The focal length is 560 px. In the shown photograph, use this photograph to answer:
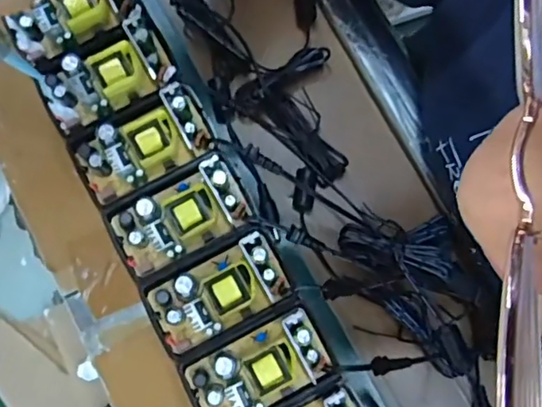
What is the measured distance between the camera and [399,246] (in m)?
0.345

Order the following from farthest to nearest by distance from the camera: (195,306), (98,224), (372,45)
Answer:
1. (372,45)
2. (98,224)
3. (195,306)

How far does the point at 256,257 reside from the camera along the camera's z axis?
0.310 metres

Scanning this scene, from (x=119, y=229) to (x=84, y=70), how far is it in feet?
0.317

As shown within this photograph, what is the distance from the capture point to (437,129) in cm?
34.7

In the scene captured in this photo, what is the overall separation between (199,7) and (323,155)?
0.126m

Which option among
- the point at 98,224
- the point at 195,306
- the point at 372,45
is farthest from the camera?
the point at 372,45

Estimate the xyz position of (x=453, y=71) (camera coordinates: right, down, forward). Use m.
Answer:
(0.104, -0.075, 0.319)

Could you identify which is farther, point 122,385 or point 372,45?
point 372,45

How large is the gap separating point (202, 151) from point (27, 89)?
115 millimetres

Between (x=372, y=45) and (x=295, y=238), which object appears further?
(x=372, y=45)

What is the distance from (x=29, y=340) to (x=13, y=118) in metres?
0.144

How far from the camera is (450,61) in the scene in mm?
320

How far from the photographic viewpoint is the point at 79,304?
331mm

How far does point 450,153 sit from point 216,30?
16.9 centimetres

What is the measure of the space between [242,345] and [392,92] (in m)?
0.201

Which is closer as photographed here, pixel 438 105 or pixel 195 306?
pixel 195 306

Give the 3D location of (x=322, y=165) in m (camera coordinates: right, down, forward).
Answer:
(0.035, -0.026, 0.387)

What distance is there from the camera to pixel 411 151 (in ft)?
1.288

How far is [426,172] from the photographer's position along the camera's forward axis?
0.386 meters

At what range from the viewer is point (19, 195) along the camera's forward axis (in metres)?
0.340

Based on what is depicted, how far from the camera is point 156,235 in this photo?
1.024 feet

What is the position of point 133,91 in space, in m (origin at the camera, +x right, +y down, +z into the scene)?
(-0.084, -0.068, 0.344)
